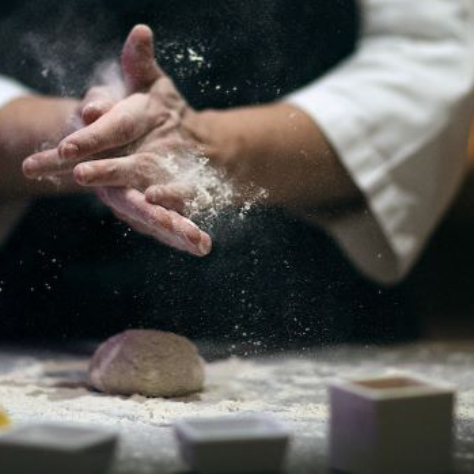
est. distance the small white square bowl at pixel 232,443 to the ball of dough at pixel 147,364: 0.9 ft
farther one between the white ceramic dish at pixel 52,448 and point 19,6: Point 19,6
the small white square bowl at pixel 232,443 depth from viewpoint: 3.9 ft
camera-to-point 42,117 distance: 5.2 ft
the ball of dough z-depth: 4.8 ft
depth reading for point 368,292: 5.5 ft
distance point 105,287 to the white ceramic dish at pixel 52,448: 1.5 ft
